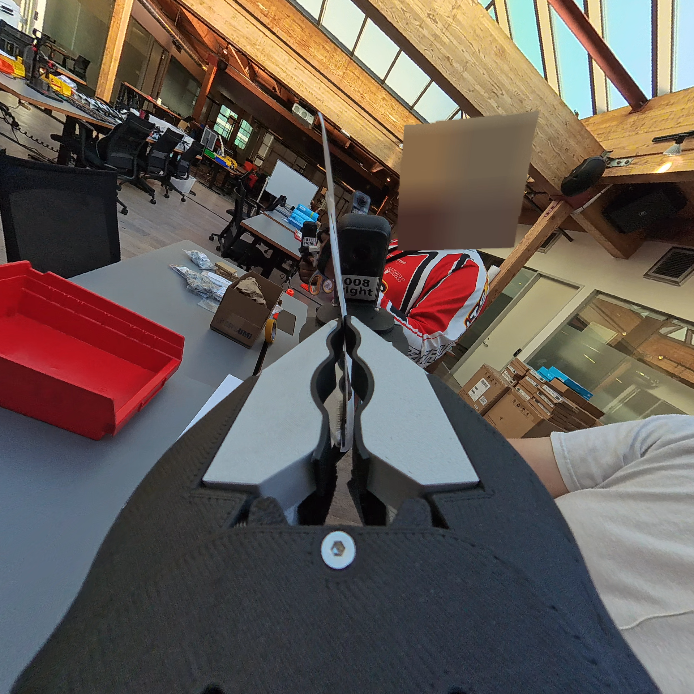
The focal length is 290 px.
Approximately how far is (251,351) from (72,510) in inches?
28.60

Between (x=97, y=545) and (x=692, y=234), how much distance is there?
5.430 metres

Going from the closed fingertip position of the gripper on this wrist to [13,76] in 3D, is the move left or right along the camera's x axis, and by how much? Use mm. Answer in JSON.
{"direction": "left", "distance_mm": 2725}

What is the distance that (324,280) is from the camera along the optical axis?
85.0 cm

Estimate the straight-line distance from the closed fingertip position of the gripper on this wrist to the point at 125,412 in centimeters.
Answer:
46.2

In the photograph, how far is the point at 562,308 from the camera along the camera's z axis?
14.419 ft

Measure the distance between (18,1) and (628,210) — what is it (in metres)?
9.940

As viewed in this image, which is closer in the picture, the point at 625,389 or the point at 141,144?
the point at 141,144

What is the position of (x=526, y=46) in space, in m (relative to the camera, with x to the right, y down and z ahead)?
(2.716, -4.534, 4.398)

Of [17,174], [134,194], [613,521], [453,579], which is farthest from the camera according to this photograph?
[134,194]

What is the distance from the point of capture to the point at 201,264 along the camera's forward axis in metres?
1.392

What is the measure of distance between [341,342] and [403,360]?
35mm

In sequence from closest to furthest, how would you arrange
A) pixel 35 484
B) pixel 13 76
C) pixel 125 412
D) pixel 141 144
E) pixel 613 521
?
pixel 613 521 → pixel 35 484 → pixel 125 412 → pixel 13 76 → pixel 141 144

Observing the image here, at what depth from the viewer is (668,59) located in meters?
3.000

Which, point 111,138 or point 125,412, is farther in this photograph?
point 111,138

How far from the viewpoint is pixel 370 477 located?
0.235 feet

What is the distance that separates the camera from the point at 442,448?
7.2cm

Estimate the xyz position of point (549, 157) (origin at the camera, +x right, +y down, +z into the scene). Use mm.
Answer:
(2250, -2109, 3239)

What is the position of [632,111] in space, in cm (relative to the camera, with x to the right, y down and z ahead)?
(319.8, -264.6, 326.7)

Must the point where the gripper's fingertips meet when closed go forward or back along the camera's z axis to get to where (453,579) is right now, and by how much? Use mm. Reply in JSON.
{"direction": "back", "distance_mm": 106}

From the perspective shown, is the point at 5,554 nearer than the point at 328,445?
No

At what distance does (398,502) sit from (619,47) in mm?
5770

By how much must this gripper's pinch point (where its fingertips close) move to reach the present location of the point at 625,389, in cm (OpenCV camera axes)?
(320.1, 49.8, 319.4)

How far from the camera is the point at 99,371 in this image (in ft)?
1.742

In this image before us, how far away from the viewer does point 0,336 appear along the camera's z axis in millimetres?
480

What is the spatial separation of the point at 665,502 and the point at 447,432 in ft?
1.251

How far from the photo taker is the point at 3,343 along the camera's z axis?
18.63 inches
